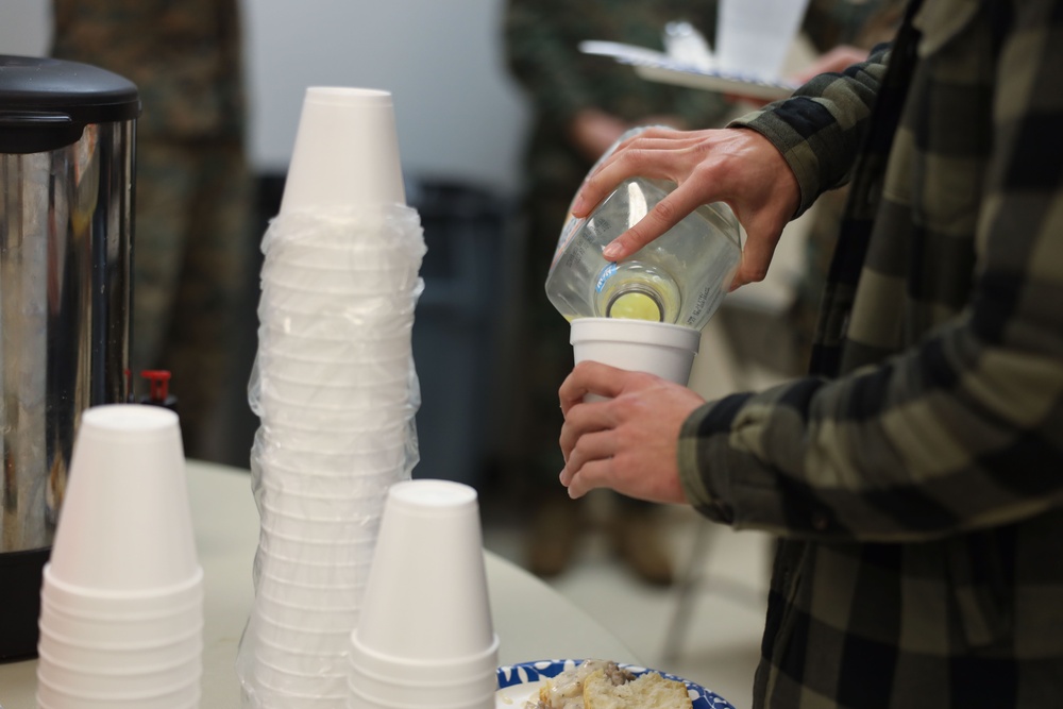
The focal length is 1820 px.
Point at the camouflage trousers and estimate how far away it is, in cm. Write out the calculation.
Pixel: (190, 271)
Edge pixels: (186, 454), (192, 141)
Apparent size = sqrt((192 - 186)^2 + (454 - 141)^2) = 313 px
Real size: about 52.5 cm
Depth = focal length * real size / apparent size = 1820 * 52.5 / 313 = 305.3 cm
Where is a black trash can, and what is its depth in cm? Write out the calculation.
Pixel: (457, 326)
Edge pixels: (453, 479), (461, 184)
Apparent size = sqrt((461 - 453)^2 + (479 - 184)^2) = 295 px
Real size: about 56.9 cm
Depth = focal length * real size / apparent size = 1820 * 56.9 / 295 = 351.0 cm
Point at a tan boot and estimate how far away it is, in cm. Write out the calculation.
Pixel: (553, 537)
Edge pixels: (541, 576), (563, 498)
Apparent size = sqrt((563 - 541)^2 + (576 - 498)^2) = 81 px
Real size: about 15.9 cm
Depth = focal length * real size / apparent size = 1820 * 15.9 / 81 = 357.3 cm
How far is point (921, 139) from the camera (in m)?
1.371
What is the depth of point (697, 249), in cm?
162.9
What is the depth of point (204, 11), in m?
2.931
